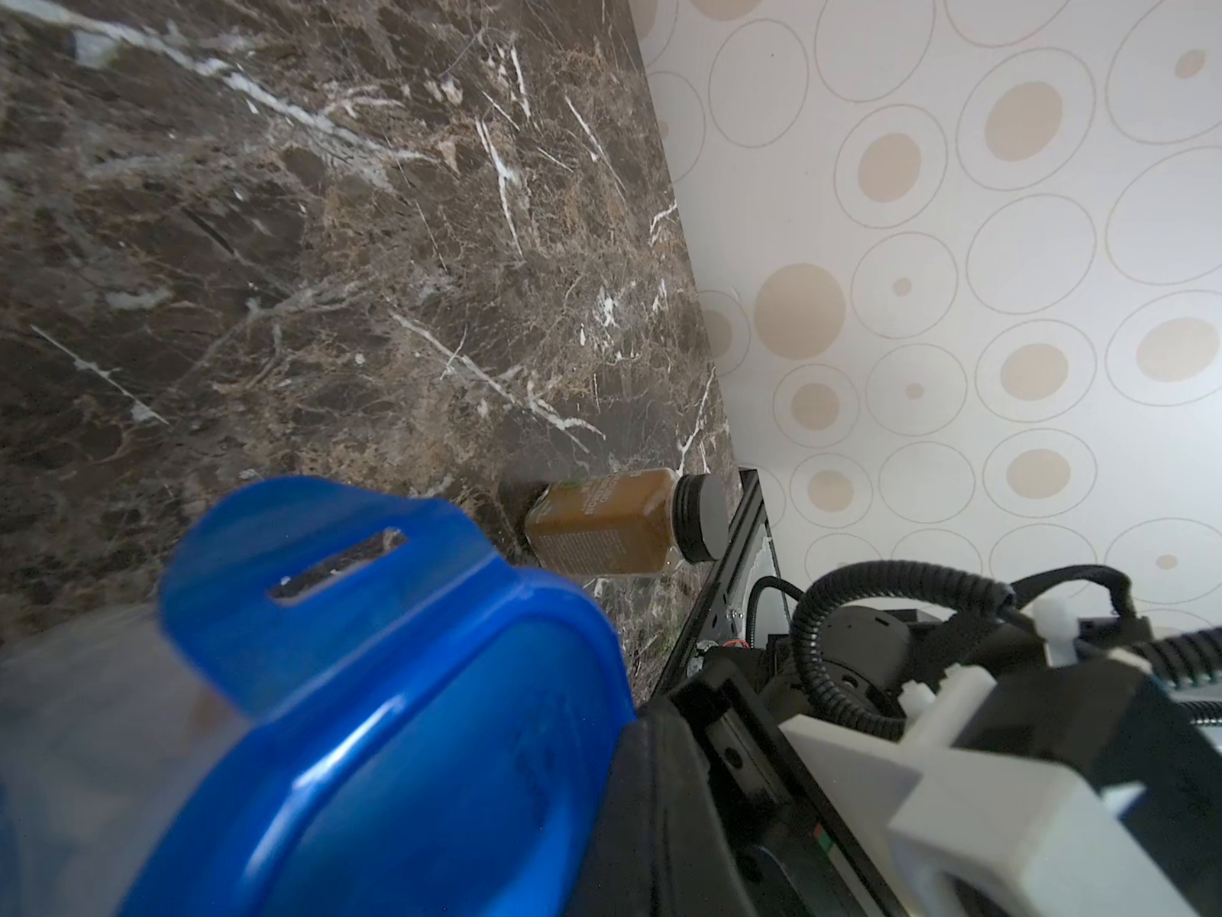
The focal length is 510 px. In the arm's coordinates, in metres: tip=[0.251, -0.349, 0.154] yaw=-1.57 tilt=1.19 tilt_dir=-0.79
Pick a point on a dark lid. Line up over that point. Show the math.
Dark lid: pixel (702, 519)
Going straight down, the gripper lands at: (241, 683)
Gap right in the picture ~ 0.136 m
Gap up in the picture ~ 0.058 m
Picture right, in the arm's axes = (cos(yaw), sin(yaw)) = (cos(-1.57), sin(-1.57)) = (0.001, -1.000)
Picture up, in the arm's axes = (-sin(yaw), cos(yaw)) = (1.000, 0.001)
Move = gap right * picture right + gap up * picture up = 0.136 * (0.001, -1.000) + 0.058 * (1.000, 0.001) = (0.058, -0.136) m
New position = tip + move = (0.251, -0.349) + (0.058, -0.136) = (0.309, -0.485) m
Distance to move = sqrt(0.058**2 + (-0.136)**2) = 0.148 m
Lined up before the move (within 0.02 m)? 0.148 >= 0.02, so no
